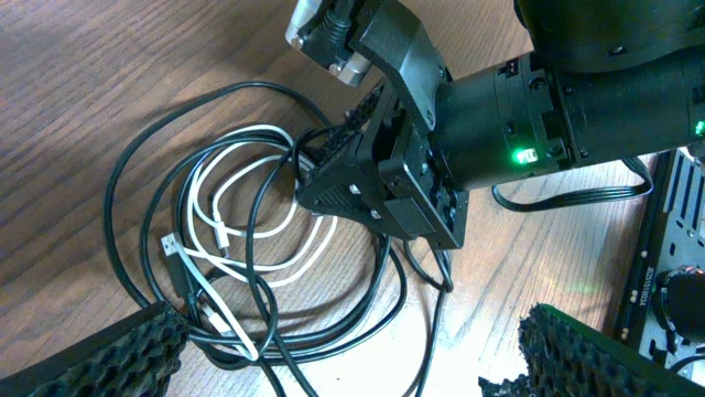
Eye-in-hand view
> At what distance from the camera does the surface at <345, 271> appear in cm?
26.9 centimeters
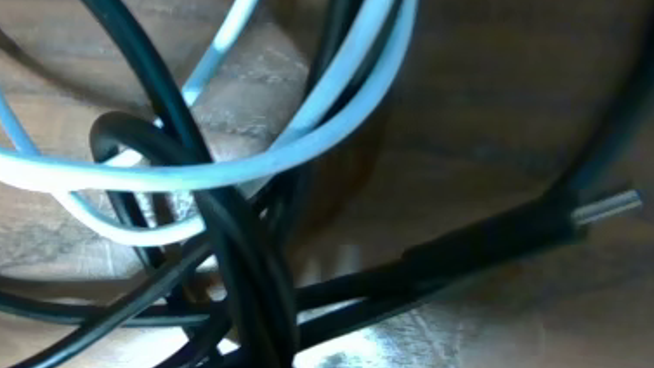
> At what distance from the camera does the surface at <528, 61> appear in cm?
9.7 centimeters
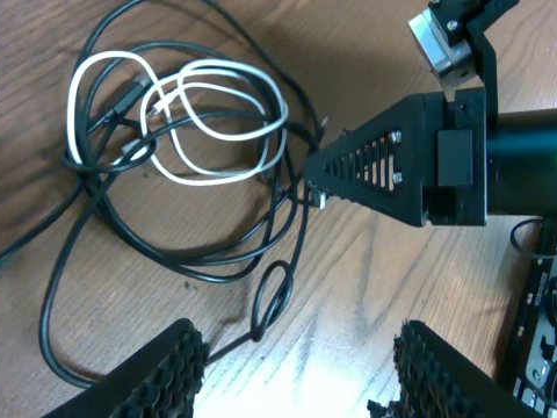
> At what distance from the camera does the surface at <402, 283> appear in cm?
34.0 centimeters
